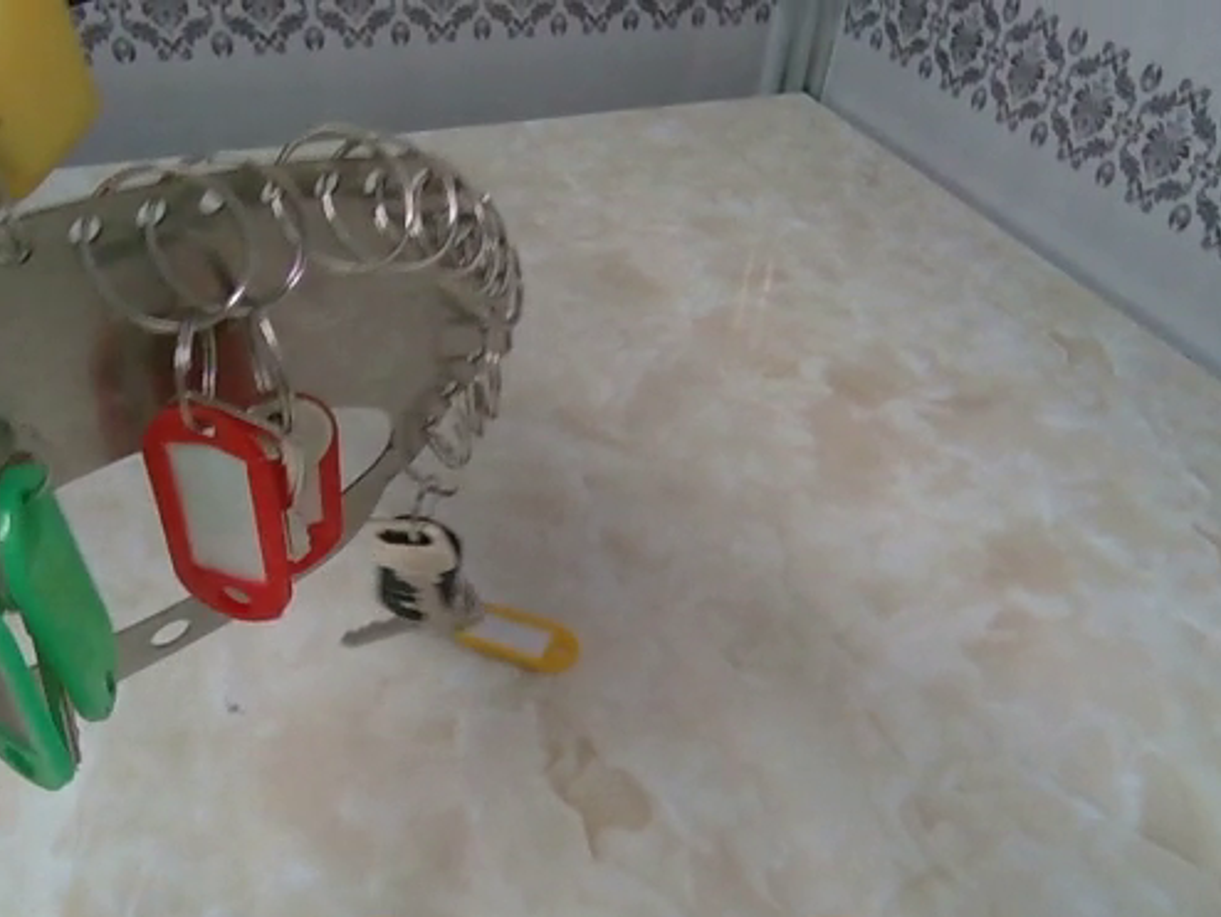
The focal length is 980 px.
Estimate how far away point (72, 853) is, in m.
0.289
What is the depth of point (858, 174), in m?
0.673
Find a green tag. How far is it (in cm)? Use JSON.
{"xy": [45, 582], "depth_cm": 13.7}
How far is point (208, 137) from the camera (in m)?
0.657
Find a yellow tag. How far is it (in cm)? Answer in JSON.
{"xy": [512, 636], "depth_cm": 36.0}
